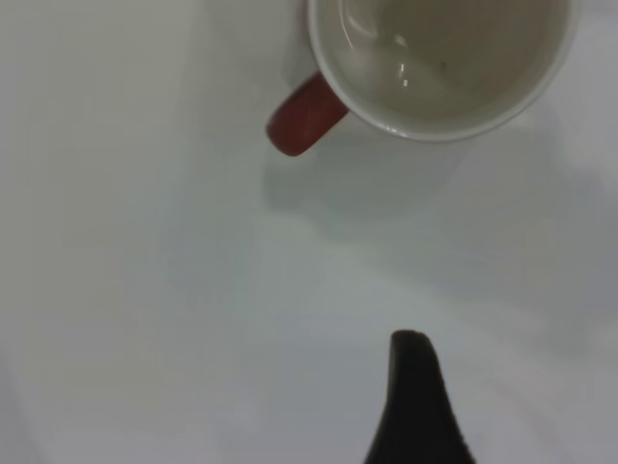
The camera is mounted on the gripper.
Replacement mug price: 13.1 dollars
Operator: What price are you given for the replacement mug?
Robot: The replacement mug is priced at 13.1 dollars.
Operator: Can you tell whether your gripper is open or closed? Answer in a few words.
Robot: Can't tell from this view.
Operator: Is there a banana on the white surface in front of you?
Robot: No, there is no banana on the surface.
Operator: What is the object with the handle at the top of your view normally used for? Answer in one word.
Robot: Drinking
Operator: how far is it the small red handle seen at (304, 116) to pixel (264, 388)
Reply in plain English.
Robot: I'd say 197 millimetres.
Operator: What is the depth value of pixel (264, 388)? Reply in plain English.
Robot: The depth is 362 millimetres.
